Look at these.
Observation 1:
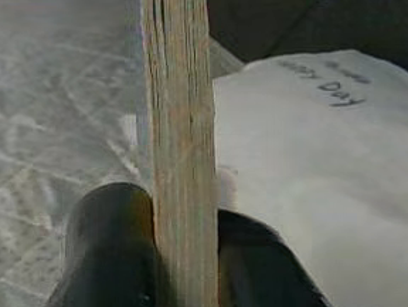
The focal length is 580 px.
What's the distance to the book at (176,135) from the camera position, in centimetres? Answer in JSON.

{"result_cm": 7.9}

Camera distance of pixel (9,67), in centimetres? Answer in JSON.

{"result_cm": 96.0}

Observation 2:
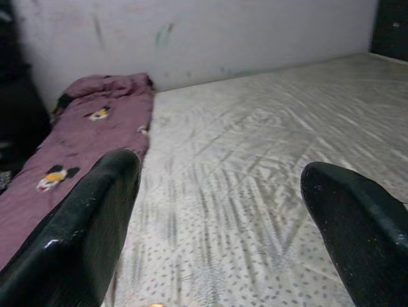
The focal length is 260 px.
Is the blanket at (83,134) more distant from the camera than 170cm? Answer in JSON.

{"result": false}

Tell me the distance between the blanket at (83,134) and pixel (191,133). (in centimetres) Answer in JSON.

{"result_cm": 44.3}

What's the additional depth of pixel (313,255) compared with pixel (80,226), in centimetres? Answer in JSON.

{"result_cm": 42.6}

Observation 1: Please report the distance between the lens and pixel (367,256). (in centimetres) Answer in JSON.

{"result_cm": 44.7}

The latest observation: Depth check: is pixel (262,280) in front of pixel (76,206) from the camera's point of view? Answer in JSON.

{"result": false}

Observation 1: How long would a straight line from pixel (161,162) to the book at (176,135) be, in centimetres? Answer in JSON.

{"result_cm": 0.4}

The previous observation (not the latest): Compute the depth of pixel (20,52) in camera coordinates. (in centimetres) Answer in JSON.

{"result_cm": 101.4}

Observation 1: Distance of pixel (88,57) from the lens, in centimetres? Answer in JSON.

{"result_cm": 102.9}

